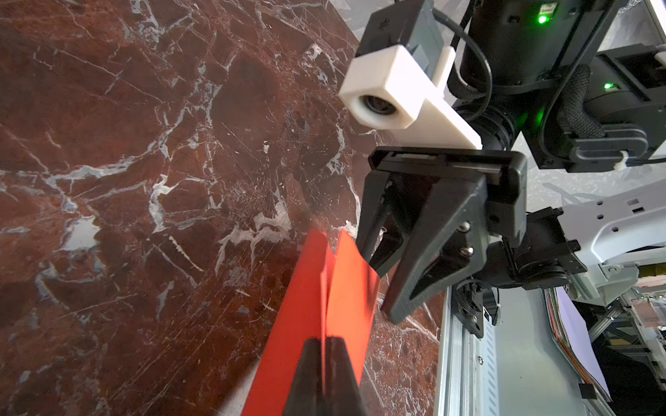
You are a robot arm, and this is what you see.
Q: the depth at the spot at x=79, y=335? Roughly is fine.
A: About 13 centimetres
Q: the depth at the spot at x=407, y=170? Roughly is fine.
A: About 17 centimetres
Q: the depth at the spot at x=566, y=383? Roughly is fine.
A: About 56 centimetres
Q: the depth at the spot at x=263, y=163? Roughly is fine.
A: About 25 centimetres
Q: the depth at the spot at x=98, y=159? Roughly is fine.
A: About 16 centimetres
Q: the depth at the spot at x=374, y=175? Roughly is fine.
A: About 18 centimetres
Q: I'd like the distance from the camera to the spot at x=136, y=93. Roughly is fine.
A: About 20 centimetres
